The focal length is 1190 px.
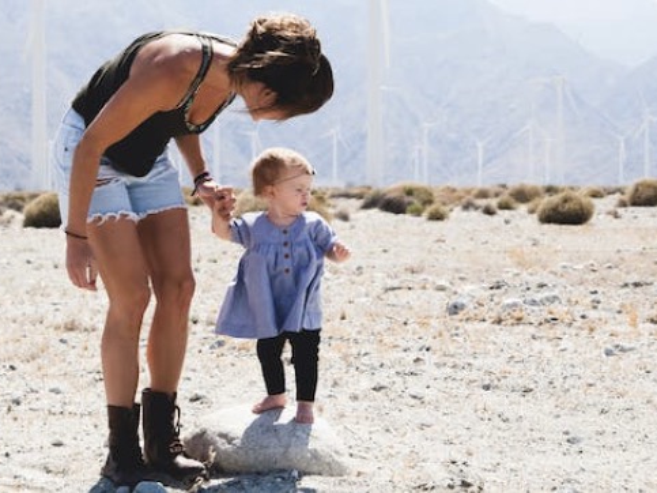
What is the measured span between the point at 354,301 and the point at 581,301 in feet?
6.75

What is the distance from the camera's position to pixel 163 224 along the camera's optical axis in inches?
185

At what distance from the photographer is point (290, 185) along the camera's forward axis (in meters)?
5.00

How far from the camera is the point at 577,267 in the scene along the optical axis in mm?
13485

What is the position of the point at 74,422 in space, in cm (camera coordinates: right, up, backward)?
(-129, -89, -600)

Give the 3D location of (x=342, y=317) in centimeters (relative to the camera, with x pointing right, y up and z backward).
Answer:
(11, -60, -1003)

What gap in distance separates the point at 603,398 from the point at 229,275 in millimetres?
7390

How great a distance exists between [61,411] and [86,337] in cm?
277

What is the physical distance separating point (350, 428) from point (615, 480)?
4.45 feet

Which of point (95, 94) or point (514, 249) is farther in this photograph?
point (514, 249)

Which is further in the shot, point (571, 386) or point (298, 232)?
point (571, 386)

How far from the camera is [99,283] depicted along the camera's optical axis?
43.5ft

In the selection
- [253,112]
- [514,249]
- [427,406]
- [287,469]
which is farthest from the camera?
[514,249]

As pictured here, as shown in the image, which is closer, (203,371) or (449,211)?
(203,371)

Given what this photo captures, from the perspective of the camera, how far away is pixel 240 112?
4.30 meters

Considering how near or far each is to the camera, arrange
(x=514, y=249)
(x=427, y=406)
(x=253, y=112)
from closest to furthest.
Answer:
(x=253, y=112) → (x=427, y=406) → (x=514, y=249)

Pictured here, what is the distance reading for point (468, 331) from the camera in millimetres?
9147

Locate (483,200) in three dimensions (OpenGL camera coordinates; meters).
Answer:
(4.69, 1.38, -36.32)

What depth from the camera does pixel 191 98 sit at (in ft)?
14.0

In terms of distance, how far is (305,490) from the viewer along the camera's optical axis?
15.2 feet

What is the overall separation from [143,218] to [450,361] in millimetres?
3642

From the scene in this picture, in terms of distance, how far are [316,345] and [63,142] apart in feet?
4.45

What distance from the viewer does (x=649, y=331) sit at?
9.06 metres
